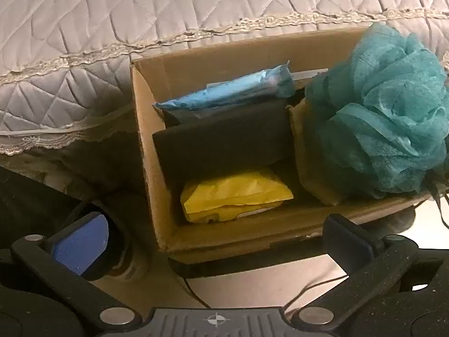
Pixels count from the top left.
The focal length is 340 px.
<question>Roughly how long would you say the yellow packet at pixel 230,197 is?
1. 14.9 cm 2. 8.2 cm</question>
<answer>2.</answer>
<question>What's the range from the camera to the cardboard box at pixel 164,77?
1. 106.0 cm 2. 28.6 cm 3. 55.0 cm</question>
<answer>2.</answer>
<question>For a two-finger grasp, how wide is the yellow packet at pixel 230,197?
1. 0.9 cm 2. 3.2 cm 3. 1.7 cm</question>
<answer>2.</answer>
